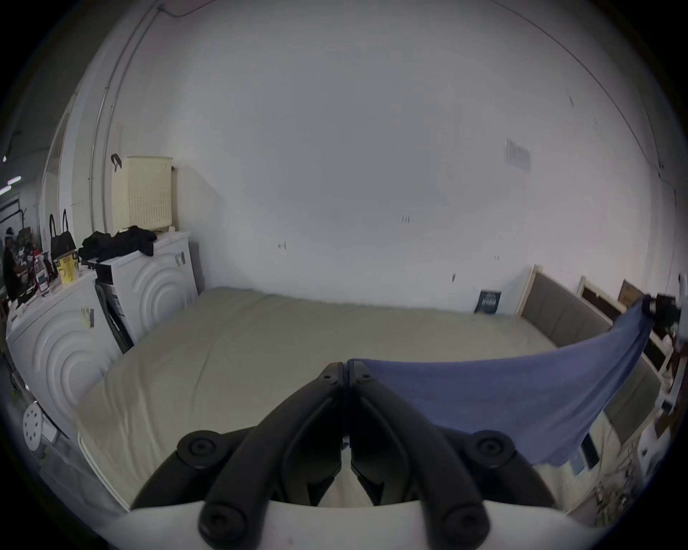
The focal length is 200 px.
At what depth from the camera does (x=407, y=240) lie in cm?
102.5

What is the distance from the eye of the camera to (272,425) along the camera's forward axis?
5.5 centimetres

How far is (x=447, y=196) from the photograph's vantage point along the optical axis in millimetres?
922

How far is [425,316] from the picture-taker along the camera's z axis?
1.005m

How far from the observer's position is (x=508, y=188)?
2.793 feet

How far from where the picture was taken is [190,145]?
35.04 inches

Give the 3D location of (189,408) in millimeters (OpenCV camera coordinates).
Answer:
(-451, 386, 395)

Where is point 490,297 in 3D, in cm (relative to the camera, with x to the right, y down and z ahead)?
(93.8, 13.7, 109.0)

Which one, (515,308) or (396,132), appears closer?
(396,132)

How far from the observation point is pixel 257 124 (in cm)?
84.9

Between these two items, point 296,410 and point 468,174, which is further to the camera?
point 468,174

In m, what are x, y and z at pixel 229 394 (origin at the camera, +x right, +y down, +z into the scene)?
(-0.347, 0.358, 0.483)

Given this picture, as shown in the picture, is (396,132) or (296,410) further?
(396,132)

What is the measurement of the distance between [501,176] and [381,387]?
51.38 inches

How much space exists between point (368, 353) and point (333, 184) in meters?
0.797

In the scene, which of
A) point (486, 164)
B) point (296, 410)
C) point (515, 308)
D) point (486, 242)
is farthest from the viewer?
point (515, 308)

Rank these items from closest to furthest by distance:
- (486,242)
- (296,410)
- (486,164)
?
(296,410)
(486,164)
(486,242)

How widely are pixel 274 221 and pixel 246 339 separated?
0.634 meters

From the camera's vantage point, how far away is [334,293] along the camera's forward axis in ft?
3.813

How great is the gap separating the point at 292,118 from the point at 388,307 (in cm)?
113.8

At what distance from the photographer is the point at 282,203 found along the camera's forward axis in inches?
39.69

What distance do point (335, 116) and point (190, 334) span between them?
1.221 m

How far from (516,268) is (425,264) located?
26.49 inches
